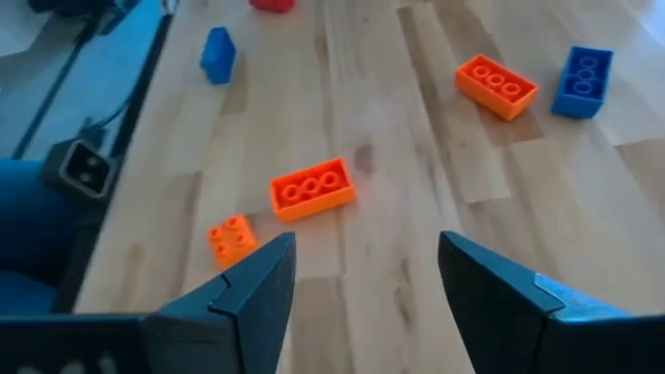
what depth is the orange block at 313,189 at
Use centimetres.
about 27.0 centimetres
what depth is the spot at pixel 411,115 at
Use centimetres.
about 31.9 centimetres
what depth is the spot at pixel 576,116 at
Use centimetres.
about 28.3 centimetres
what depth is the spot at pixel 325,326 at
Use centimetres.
about 23.2 centimetres
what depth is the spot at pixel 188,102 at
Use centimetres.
about 38.8 centimetres
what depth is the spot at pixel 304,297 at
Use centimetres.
about 24.4 centimetres
